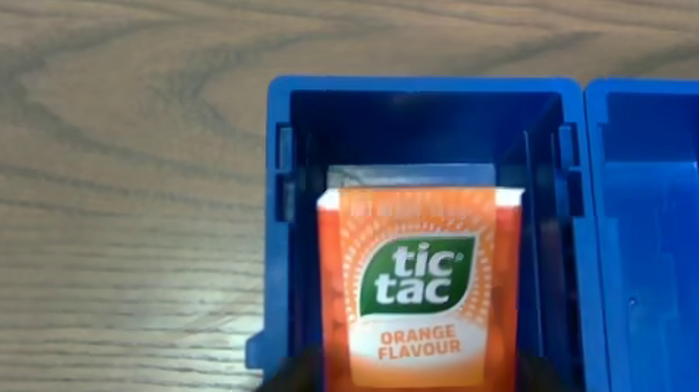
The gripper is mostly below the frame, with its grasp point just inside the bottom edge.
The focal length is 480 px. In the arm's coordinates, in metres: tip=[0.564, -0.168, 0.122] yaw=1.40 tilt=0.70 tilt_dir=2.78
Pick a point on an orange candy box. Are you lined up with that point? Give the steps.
Orange candy box: at (416, 301)
Spot straight below the gripper: (410, 375)
Gap right in the picture ~ -0.001 m
Gap up in the picture ~ 0.014 m
Picture right, in the arm's axes = (cos(yaw), sin(yaw)) = (cos(1.40), sin(1.40)) = (0.170, 0.985)
Picture up, in the arm's axes = (-sin(yaw), cos(yaw)) = (-0.985, 0.170)
Move = gap right * picture right + gap up * picture up = -0.001 * (0.170, 0.985) + 0.014 * (-0.985, 0.170) = (-0.014, 0.001) m
Goal = tip + move = (0.564, -0.168) + (-0.014, 0.001) = (0.550, -0.167) m
Length of the move = sqrt((-0.014)**2 + 0.001**2) = 0.014 m
Lined up (within 0.02 m)? 0.014 < 0.02, so yes
